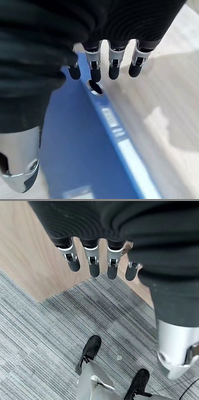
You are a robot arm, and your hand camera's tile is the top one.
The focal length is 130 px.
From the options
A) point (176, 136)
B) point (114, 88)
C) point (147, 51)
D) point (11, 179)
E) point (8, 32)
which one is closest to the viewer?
point (8, 32)

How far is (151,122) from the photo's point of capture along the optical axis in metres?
0.205

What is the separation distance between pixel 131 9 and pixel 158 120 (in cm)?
17.1

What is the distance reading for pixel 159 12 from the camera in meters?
0.065

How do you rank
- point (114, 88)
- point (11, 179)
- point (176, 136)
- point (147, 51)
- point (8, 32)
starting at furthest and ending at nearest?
point (114, 88) > point (176, 136) > point (147, 51) > point (11, 179) > point (8, 32)

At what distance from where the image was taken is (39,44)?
4.5 cm

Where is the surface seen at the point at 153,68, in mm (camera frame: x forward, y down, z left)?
(202, -45, -78)

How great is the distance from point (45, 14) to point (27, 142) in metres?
0.054

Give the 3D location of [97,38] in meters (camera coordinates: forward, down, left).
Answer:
(0.089, -0.040, 0.002)

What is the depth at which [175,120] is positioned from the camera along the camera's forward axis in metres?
0.188

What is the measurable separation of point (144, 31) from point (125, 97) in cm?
14.6

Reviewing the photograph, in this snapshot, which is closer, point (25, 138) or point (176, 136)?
point (25, 138)

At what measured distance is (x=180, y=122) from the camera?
0.185 m

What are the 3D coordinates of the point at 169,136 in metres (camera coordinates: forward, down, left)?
(0.193, 0.052, -0.098)

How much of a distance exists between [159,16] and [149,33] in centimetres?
1.6

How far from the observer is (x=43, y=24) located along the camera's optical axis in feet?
0.142

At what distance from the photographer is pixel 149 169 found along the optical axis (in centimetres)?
19.1

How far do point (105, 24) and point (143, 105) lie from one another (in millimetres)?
163

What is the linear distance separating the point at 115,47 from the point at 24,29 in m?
0.102

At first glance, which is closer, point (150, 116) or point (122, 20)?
point (122, 20)

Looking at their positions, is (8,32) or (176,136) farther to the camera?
(176,136)

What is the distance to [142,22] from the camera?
0.073 meters

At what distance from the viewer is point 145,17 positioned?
69 mm
